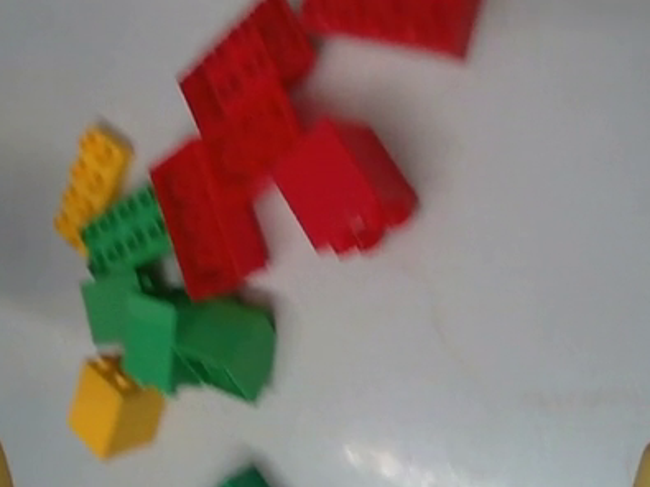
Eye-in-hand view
### Sweeping sideways from the photo's centre, which direction gets you to the edge without ever passing the yellow-orange eight-stud lego seen at (x=102, y=162), left or right?
a. right b. left
a

### Rotating the image by a half turn, which half holds the yellow-orange eight-stud lego seen at (x=102, y=162), left or right?
a. left b. right
b

### Suppose a fan blew on the yellow brick seen at (x=116, y=413) from the side that faces away from the centre of the picture. Which way would it get pushed, left or right?
a. right b. left
a

### Using top-left origin pixel coordinates, which of the yellow-orange eight-stud lego seen at (x=102, y=162) or the yellow brick seen at (x=116, y=413) has the minimum vertical coordinate?
a. the yellow-orange eight-stud lego b. the yellow brick
a

